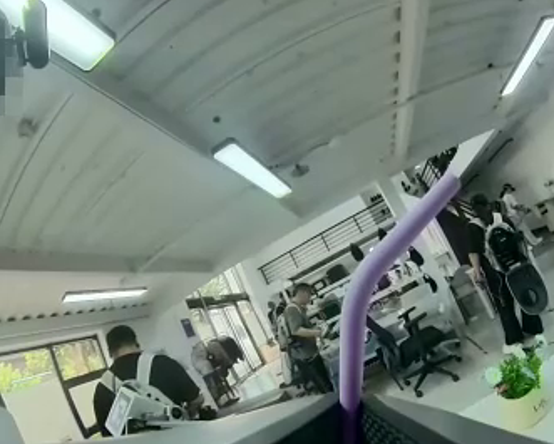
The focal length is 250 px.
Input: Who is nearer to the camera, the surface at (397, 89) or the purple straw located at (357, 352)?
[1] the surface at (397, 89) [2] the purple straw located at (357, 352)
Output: 2
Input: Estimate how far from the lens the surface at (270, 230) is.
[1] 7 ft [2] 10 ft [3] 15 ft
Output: 3
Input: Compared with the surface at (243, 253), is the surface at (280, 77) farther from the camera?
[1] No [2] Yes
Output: 1
